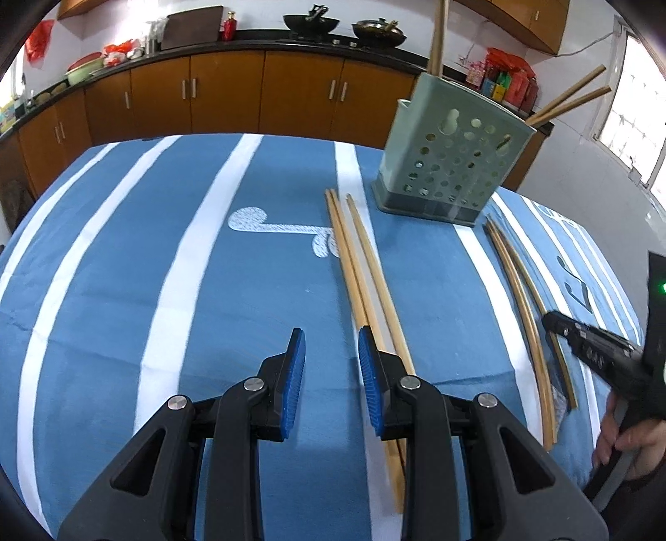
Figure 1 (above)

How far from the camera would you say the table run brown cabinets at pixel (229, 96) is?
0.991 metres

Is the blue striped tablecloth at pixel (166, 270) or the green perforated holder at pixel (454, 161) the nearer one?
the blue striped tablecloth

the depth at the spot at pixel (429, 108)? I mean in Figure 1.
0.164 metres

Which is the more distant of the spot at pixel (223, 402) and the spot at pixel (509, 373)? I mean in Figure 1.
the spot at pixel (509, 373)

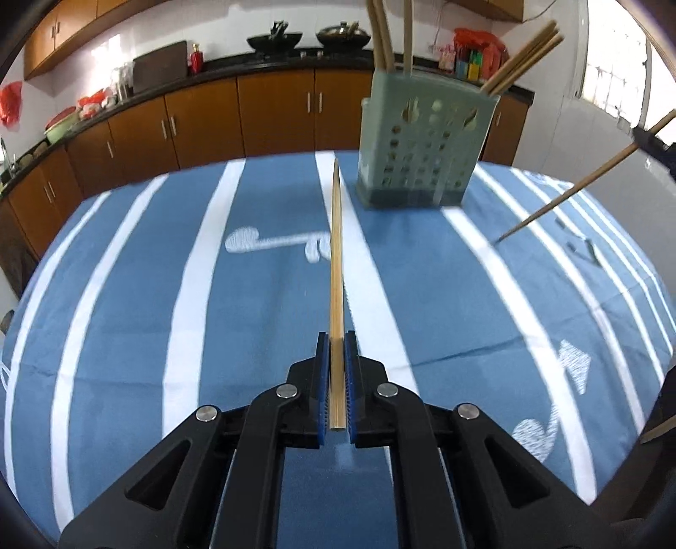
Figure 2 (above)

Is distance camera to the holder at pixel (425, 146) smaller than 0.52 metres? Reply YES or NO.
YES

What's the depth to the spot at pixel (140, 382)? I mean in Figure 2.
0.128 metres

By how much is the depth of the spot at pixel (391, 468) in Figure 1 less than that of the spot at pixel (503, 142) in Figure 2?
1.328 metres

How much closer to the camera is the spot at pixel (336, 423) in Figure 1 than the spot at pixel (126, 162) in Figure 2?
0.868 metres

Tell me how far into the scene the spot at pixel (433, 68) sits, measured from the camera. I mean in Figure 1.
0.136 metres

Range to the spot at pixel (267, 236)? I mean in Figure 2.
0.230 metres

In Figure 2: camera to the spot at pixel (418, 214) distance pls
0.266 metres

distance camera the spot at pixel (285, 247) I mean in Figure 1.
0.196 metres

